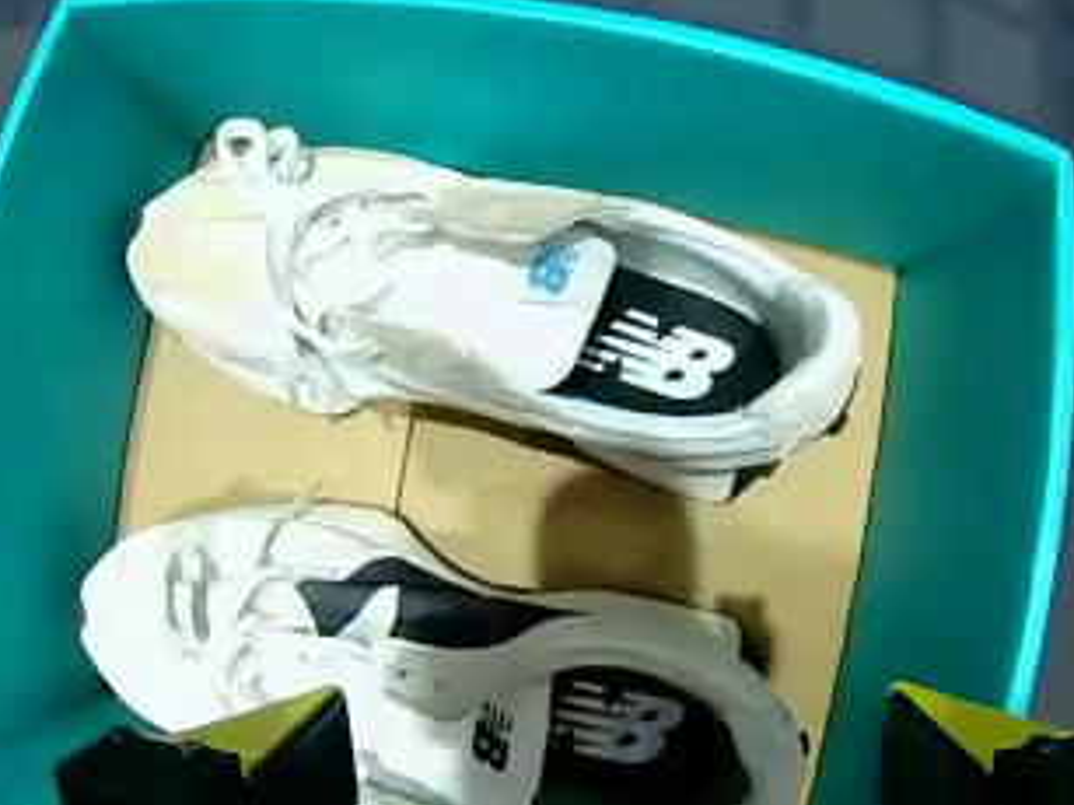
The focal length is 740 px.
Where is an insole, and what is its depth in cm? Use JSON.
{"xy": [666, 348], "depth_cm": 25.8}
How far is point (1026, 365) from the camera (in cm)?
22.1
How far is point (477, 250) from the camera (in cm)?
22.8
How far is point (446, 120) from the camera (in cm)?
27.0
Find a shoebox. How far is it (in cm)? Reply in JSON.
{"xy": [893, 558], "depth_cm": 30.0}
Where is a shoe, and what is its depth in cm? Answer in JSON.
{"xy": [341, 278], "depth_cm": 22.6}
